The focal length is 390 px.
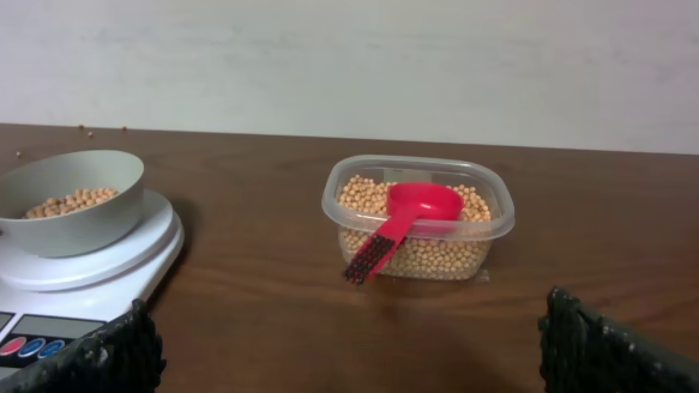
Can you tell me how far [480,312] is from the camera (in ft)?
1.04

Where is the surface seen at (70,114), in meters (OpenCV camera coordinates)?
(-0.465, -0.137, 0.633)

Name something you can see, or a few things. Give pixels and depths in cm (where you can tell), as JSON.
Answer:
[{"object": "scale", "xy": [82, 268], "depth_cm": 29.6}, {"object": "bowl", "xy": [70, 231], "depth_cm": 28.2}, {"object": "beans", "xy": [72, 203]}, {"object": "tub", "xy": [496, 221], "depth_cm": 30.3}]

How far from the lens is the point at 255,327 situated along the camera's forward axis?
0.30m

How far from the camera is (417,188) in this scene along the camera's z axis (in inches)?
13.80

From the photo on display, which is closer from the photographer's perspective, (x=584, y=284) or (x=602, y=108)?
(x=584, y=284)

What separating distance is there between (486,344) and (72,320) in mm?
303

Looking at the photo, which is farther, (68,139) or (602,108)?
(68,139)

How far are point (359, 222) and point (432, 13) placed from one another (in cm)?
36.2

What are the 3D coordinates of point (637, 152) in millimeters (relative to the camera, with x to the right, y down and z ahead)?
(436, -66, 594)

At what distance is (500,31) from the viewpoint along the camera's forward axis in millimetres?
530

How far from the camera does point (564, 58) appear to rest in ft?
1.78

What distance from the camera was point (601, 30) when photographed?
1.714 feet

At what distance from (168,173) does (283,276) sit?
267 millimetres

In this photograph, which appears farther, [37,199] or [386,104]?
[386,104]

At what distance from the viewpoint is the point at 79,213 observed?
279 millimetres

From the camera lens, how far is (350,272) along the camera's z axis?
0.784 ft

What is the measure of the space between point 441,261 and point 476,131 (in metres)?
0.34
